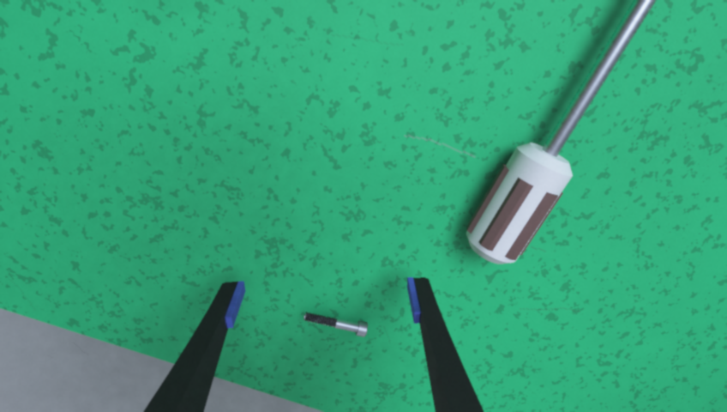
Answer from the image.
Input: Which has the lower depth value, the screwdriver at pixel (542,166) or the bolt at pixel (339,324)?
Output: screwdriver
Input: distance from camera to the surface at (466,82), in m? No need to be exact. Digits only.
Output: 0.15
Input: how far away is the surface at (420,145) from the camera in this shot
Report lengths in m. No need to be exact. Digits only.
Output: 0.16
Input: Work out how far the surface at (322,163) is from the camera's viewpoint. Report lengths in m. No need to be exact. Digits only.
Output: 0.16
